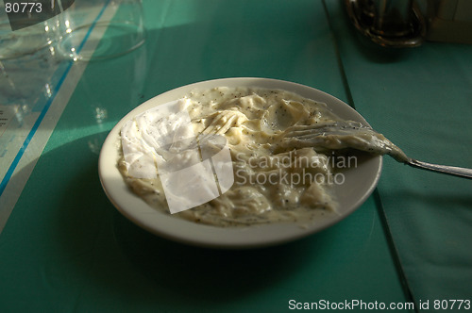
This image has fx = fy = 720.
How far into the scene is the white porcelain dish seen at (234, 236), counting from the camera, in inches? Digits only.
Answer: 15.7
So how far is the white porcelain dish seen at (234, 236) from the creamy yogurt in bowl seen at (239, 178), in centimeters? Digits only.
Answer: 5.9
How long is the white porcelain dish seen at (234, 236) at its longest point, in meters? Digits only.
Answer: 0.160
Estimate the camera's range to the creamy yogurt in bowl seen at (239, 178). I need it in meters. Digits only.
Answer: 0.449
